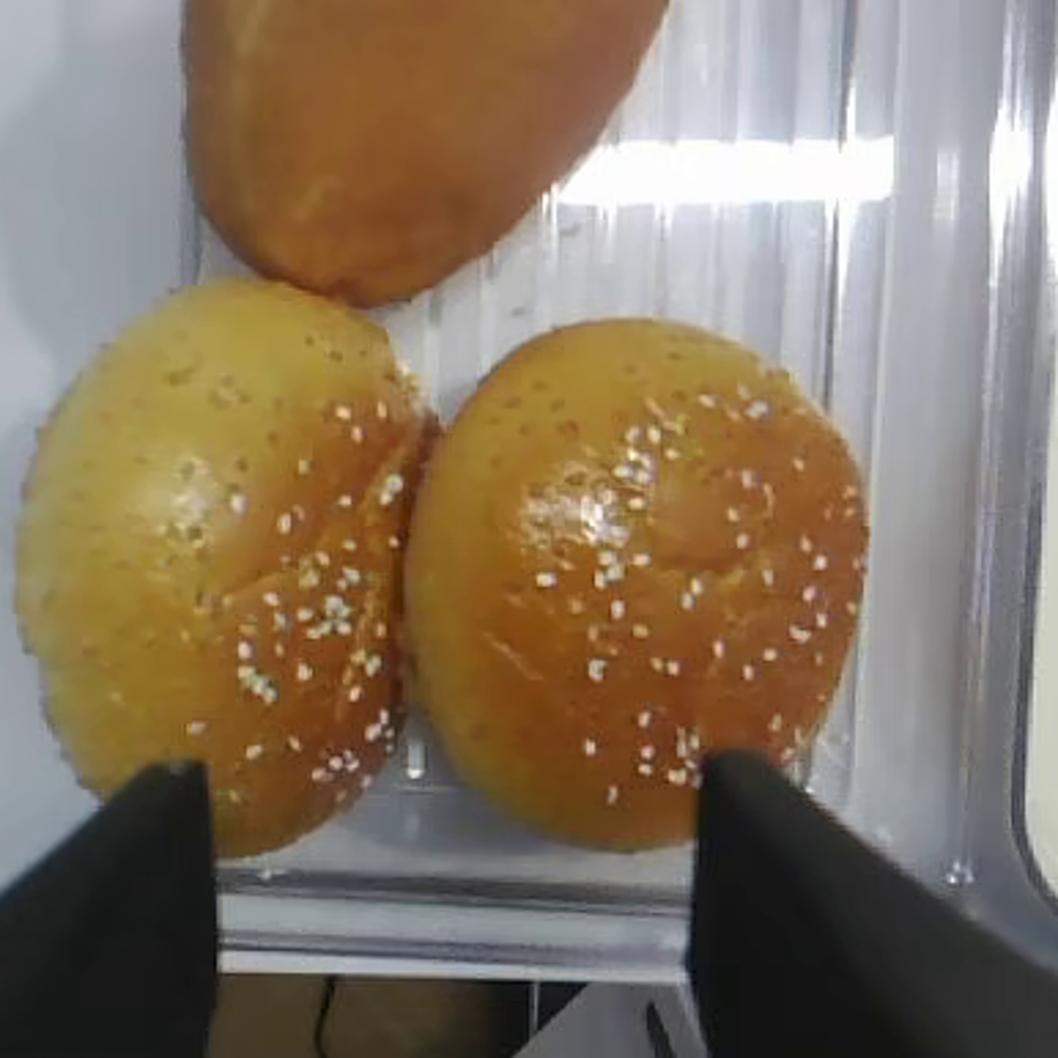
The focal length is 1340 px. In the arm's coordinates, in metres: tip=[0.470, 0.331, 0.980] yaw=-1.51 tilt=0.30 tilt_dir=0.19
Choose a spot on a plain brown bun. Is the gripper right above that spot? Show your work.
Plain brown bun: pixel (382, 124)
Spot straight below the gripper: (460, 727)
Offset right in the picture ≈ -0.011 m
Offset up in the picture ≈ 0.093 m
Picture right, in the arm's axes = (cos(yaw), sin(yaw)) = (cos(-1.51), sin(-1.51)) = (0.061, -0.998)
Picture up, in the arm's axes = (-sin(yaw), cos(yaw)) = (0.998, 0.061)
Move = offset right × picture right + offset up × picture up = -0.011 × (0.061, -0.998) + 0.093 × (0.998, 0.061) = (0.092, 0.017) m
Goal = tip + move = (0.470, 0.331) + (0.092, 0.017) = (0.562, 0.348) m
Length of the move = √(0.092² + 0.017²) = 0.094 m
Lined up (within 0.02 m)? 0.094 ≥ 0.02, so no
